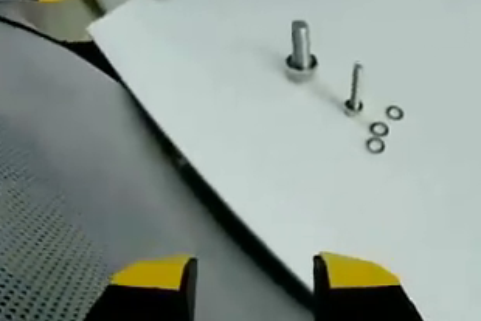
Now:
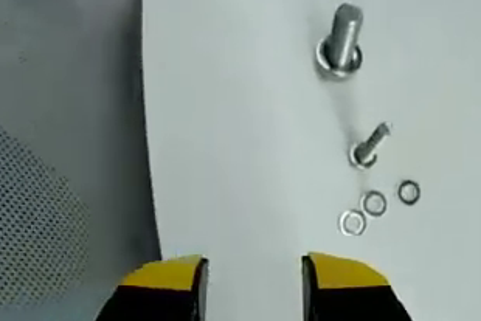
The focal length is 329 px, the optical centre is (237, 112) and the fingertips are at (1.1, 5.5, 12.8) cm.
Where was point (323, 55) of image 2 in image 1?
[289, 65]
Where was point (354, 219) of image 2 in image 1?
[374, 142]
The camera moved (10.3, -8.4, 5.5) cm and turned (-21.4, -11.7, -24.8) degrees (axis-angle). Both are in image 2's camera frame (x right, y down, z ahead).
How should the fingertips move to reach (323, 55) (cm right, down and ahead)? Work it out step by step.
In image 1: (289, 65)
Lens distortion: small
Corrected for the turn = (289, 65) rotated by (21.4, 11.7, 24.8) degrees = (419, -29)
Parallax in x = 419 - 323 = 96 px
Pixels from centre = 419 - 237 = 182 px
Depth = (focal length × move right - pixels from centre × move ahead) / parallax = (329 × 10.3 - 182 × 5.5) / 96 = (3388.7 - 1001) / 96 = 2387.7 / 96 = 24.9 cm
Right of the camera ≈ 6.7 cm
Down from the camera ≈ -4.5 cm
Offset = (right, down, depth) - fingertips = (6.7, -4.5, 24.9) - (1.1, 5.5, 12.8) = (5.6, -10.0, 12.1) cm
If I closed now, would that point be between the fingertips? no
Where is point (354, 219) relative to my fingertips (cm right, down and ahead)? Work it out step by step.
In image 1: (374, 142)
Lens distortion: noticeable, but triangulation still works here
Corrected for the turn = (374, 142) rotated by (21.4, 11.7, 24.8) degrees = (459, 95)
Parallax in y = 95 - 219 = -124 px
Pixels from centre = 95 - 112 = -17 px
Depth = (focal length × move down - pixels from centre × move ahead) / parallax = (329 × (-8.4) - (-17) × 5.5) / (-124) = (-2763.6 - (-93.5)) / (-124) = -2670.1 / (-124) = 21.5 cm
Right of the camera ≈ 8.3 cm
Down from the camera ≈ 7.7 cm
Offset = (right, down, depth) - fingertips = (8.3, 7.7, 21.5) - (1.1, 5.5, 12.8) = (7.2, 2.2, 8.7) cm
If I closed now, would that point be between the fingertips? no
